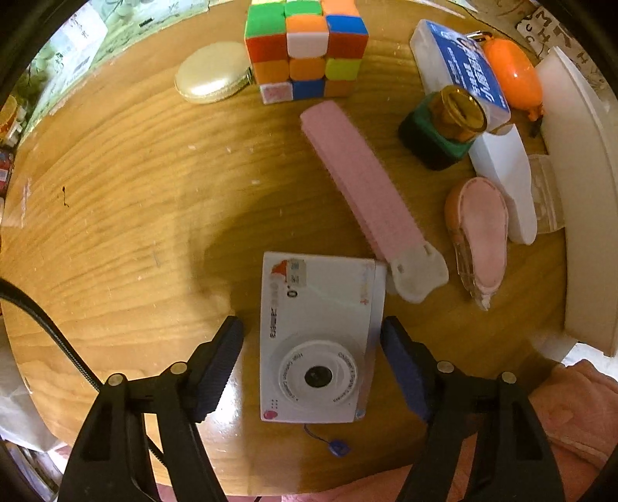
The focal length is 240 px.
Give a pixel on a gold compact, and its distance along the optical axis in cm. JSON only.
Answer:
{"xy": [213, 73], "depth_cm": 10.1}

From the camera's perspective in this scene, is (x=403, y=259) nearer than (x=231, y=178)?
Yes

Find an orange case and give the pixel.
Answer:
(512, 75)

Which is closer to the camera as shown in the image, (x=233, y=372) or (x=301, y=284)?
(x=301, y=284)

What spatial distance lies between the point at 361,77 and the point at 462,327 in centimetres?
18.0

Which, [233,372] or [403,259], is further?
[233,372]

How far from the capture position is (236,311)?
0.121 m

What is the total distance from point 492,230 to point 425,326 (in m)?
0.072

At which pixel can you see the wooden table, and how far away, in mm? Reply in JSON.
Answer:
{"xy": [116, 193], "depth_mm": 114}

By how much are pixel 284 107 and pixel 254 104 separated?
1.9 centimetres

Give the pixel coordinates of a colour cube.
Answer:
[305, 50]

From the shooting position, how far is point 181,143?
4.59 inches

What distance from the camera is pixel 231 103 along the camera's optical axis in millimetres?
118

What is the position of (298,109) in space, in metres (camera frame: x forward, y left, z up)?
(0.120, 0.007, 0.087)

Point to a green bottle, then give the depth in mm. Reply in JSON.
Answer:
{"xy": [440, 131], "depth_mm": 95}

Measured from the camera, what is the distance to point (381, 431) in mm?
128

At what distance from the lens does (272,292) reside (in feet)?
0.330

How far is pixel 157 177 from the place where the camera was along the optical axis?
0.381 ft

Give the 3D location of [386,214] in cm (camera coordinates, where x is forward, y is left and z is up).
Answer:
(10.0, -3.4, 1.9)

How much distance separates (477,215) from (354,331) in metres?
0.096

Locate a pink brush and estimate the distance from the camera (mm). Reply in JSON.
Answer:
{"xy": [364, 183], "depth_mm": 100}

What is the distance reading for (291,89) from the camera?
0.352 feet

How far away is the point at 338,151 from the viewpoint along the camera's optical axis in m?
0.099
